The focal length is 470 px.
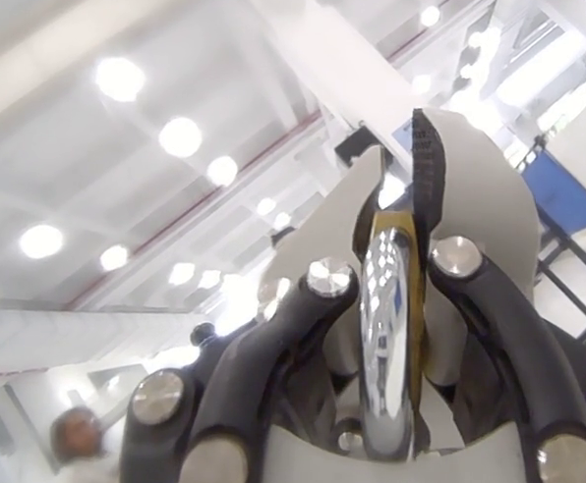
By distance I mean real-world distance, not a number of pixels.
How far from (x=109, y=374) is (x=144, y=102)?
11.257 feet

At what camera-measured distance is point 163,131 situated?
3885 millimetres

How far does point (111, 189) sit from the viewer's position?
4125mm

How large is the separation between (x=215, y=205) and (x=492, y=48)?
3438mm

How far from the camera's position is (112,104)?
3.368m

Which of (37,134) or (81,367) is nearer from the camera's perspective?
(37,134)

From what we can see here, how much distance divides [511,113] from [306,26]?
3260mm

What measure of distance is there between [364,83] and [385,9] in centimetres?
142.8

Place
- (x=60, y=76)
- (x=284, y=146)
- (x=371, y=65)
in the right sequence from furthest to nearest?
(x=284, y=146) > (x=371, y=65) > (x=60, y=76)

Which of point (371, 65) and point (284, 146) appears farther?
point (284, 146)

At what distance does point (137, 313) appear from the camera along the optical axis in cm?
593.1

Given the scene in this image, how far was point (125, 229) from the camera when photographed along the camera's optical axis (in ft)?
15.409

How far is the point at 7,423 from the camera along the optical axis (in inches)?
188.37

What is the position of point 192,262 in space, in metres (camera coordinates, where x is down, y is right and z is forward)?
(0.224, -1.131, 5.971)

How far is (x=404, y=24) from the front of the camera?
4.199 m

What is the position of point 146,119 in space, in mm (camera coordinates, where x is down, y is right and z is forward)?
(-900, -1068, 3697)

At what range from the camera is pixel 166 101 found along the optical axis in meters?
3.654

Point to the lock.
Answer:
[383,288]
